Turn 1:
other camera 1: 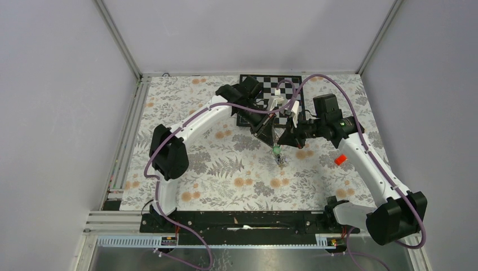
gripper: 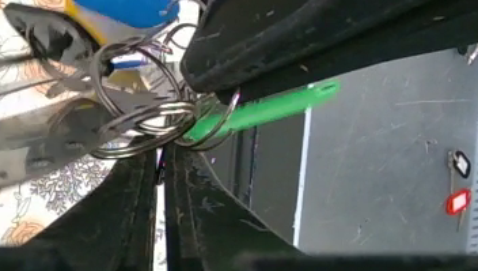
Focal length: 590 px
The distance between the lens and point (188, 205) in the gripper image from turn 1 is 9.7 centimeters.
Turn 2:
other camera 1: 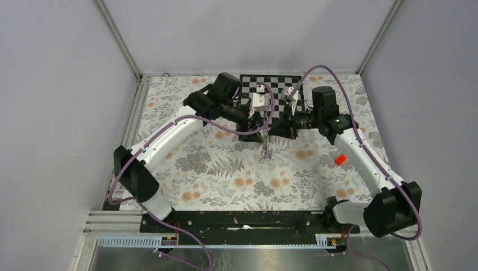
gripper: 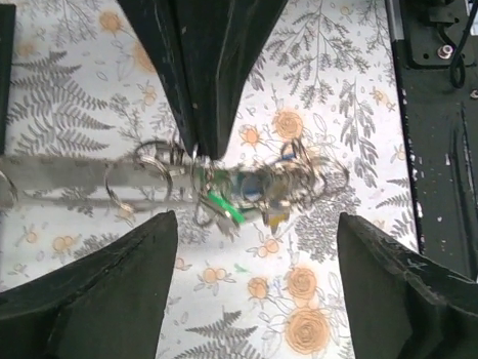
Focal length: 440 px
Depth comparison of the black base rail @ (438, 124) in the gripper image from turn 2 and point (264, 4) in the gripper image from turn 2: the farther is the black base rail @ (438, 124) in the gripper image from turn 2.
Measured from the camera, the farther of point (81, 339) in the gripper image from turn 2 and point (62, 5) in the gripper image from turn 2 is point (62, 5) in the gripper image from turn 2.
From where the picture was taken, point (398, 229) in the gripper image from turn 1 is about 63.0 centimeters away.
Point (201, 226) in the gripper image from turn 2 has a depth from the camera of 39.8 centimeters.
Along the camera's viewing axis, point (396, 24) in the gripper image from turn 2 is 44.8 centimeters out.
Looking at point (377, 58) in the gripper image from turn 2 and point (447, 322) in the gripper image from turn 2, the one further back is point (377, 58) in the gripper image from turn 2.
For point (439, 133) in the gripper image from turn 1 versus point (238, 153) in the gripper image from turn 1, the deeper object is point (439, 133) in the gripper image from turn 1.
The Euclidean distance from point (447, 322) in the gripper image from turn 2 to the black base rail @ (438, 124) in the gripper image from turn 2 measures 41.2 centimeters.
